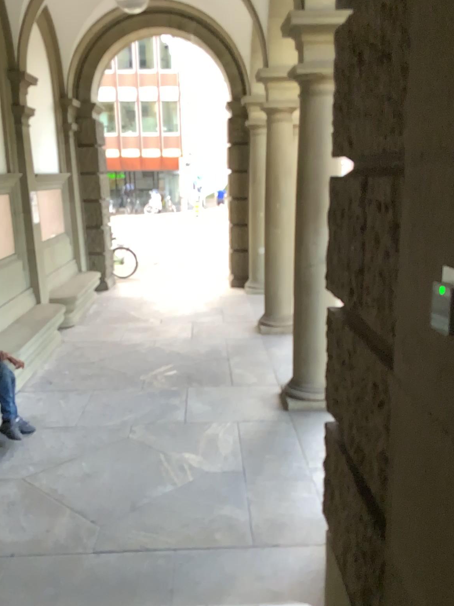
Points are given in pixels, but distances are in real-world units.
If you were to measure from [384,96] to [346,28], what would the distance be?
0.55m

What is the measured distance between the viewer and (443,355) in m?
1.16

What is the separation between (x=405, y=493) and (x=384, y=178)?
0.81 m

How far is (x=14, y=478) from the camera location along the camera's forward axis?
14.9ft

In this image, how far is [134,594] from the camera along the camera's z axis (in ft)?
10.7

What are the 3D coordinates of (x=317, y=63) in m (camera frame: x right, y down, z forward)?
(0.32, -0.86, 2.24)

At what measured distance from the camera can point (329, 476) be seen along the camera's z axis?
8.35 feet

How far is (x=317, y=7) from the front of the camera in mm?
2230

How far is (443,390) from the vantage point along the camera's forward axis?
46.0 inches

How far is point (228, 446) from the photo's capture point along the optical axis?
4.94 metres

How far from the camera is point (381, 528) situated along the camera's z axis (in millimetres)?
1699

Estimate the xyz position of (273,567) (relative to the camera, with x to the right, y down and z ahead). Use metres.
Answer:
(0.27, 1.53, 3.51)

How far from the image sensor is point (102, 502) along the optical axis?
13.9 feet

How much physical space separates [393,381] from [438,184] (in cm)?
56

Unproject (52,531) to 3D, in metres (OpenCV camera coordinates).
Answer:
(-1.12, 1.47, 3.92)

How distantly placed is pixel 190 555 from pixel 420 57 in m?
3.20

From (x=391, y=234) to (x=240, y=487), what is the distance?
3215mm
